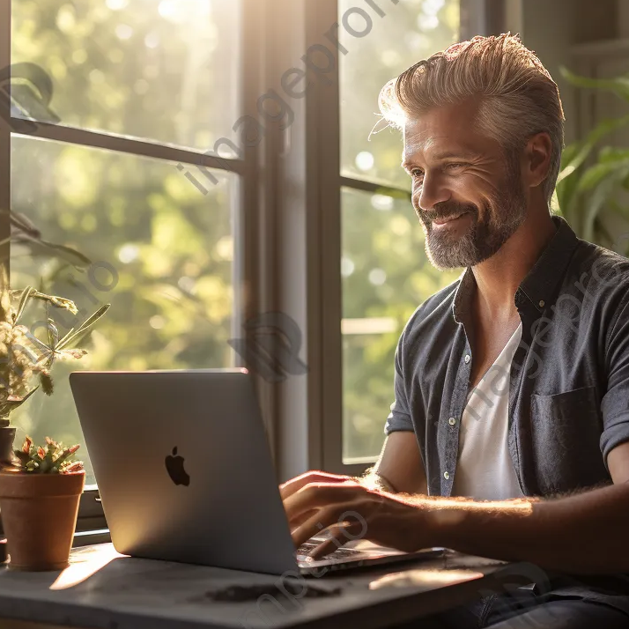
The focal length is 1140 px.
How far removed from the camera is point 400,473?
6.21 feet

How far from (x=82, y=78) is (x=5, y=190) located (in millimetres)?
342

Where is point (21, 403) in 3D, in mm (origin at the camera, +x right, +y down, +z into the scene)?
(-381, 115, 1503)

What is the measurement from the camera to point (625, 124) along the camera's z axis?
3644mm

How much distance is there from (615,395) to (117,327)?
1.07m

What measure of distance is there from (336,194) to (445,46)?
2.79 ft

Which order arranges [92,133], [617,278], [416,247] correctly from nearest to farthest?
[617,278] → [92,133] → [416,247]

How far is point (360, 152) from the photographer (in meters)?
2.79

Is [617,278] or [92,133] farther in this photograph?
[92,133]

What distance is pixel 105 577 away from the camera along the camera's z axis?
1.28m

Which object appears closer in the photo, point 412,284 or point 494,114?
point 494,114

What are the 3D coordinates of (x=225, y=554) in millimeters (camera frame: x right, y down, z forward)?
(-101, 273, 1307)

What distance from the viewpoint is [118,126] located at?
2.20 metres

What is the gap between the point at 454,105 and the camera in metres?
1.83

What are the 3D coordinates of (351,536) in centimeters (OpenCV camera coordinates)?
(4, 25, 129)

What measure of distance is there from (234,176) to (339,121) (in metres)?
0.31

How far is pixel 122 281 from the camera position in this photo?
7.23ft

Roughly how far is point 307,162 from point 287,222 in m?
0.14

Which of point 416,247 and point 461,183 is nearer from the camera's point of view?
point 461,183

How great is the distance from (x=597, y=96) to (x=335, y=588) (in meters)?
2.93

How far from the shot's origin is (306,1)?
2522 millimetres

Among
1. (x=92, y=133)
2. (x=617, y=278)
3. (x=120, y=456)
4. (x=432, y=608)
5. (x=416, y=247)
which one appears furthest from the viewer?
(x=416, y=247)

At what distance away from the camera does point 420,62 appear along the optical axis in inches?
74.3
